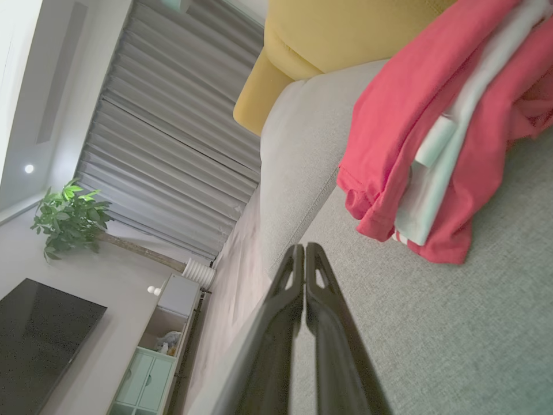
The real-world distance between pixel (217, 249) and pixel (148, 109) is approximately 1.9 m.
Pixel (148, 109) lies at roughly 3.5 m from the camera.
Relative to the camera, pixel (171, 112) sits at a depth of 3.5 m.
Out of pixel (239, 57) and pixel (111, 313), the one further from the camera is pixel (239, 57).
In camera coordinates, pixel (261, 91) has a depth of 2.6 m.
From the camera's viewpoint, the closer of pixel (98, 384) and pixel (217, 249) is pixel (98, 384).
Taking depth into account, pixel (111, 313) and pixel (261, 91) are 2.5 m apart.
